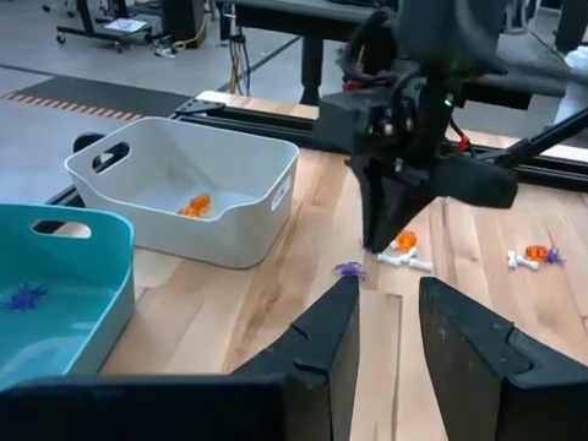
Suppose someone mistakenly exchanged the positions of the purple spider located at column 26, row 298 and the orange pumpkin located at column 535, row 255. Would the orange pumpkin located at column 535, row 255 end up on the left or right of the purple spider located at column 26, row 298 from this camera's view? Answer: Left
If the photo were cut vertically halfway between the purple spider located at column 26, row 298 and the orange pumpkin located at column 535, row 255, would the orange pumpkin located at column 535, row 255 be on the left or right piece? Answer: Right
